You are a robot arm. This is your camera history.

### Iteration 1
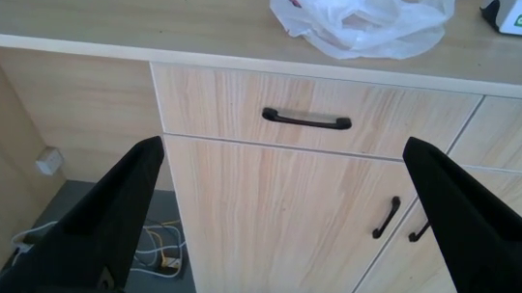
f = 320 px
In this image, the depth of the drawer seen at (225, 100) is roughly 45.3cm.
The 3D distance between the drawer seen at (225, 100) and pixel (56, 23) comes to 26.1cm.

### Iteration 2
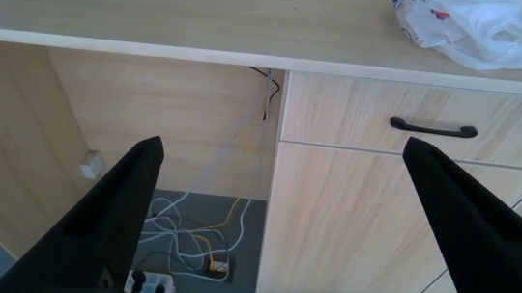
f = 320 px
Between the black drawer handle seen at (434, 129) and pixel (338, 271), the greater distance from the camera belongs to pixel (338, 271).
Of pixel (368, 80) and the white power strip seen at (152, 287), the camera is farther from the white power strip seen at (152, 287).
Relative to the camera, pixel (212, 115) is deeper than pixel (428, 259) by 37.1cm.

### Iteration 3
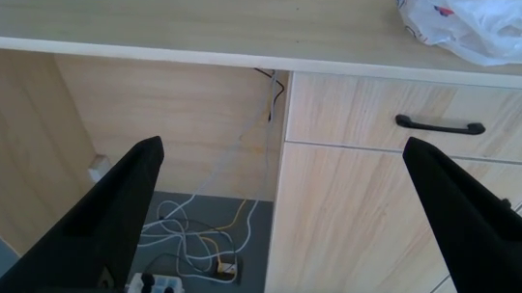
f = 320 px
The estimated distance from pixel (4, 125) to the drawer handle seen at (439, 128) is 102.3cm.
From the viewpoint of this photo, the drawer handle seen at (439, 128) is 45.1cm away.

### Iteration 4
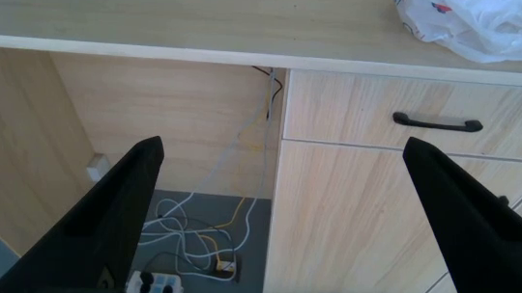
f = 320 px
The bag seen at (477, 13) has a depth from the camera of 38.8cm.
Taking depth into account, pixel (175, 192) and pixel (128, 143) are 30.5cm apart.
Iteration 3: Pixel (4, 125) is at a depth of 84.9cm.
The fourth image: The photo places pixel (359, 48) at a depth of 44.4cm.
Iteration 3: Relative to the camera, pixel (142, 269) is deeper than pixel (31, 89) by 24.5cm.
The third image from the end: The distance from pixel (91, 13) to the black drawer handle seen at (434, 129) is 54.0cm.
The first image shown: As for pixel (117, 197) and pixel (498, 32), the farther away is pixel (498, 32).
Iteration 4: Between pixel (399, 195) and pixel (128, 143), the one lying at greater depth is pixel (128, 143).
